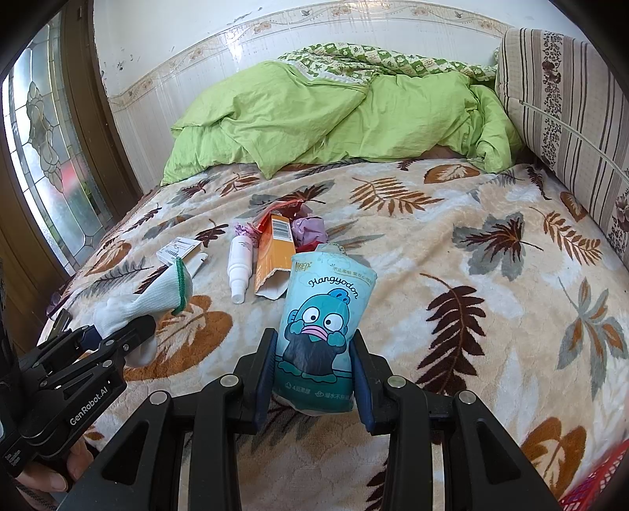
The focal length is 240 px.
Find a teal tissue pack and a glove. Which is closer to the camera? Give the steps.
Teal tissue pack: pixel (320, 318), depth: about 10.3 cm
Glove: pixel (149, 299), depth: about 14.6 cm
Depths: 10.3 < 14.6
Answer: teal tissue pack
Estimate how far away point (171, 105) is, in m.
0.770
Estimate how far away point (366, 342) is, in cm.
18.9
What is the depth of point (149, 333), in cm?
15.1
